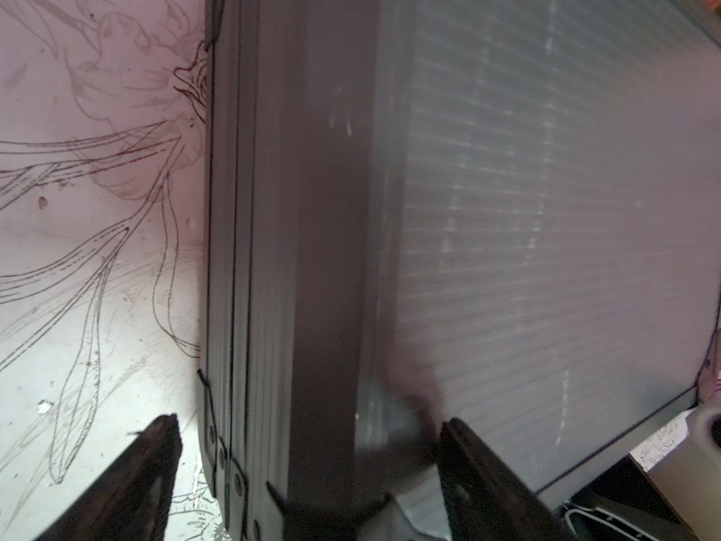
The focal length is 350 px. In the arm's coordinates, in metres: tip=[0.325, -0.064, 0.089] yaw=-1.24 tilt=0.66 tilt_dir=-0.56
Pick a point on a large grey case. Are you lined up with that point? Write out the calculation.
Large grey case: at (482, 106)
Going straight down, the gripper lands at: (310, 437)
Offset right in the image ≈ 0.039 m
Offset up in the image ≈ 0.082 m
Image right, in the arm's axes = (cos(yaw), sin(yaw)) = (cos(-1.24), sin(-1.24)) = (0.325, -0.946)
Image up, in the arm's axes = (-sin(yaw), cos(yaw)) = (0.946, 0.325)
Move = offset right × image right + offset up × image up = 0.039 × (0.325, -0.946) + 0.082 × (0.946, 0.325) = (0.090, -0.010) m
Goal = tip + move = (0.325, -0.064) + (0.090, -0.010) = (0.415, -0.074) m
Length of the move = √(0.090² + (-0.010)²) = 0.091 m
Lined up (within 0.02 m)? 0.091 ≥ 0.02, so no
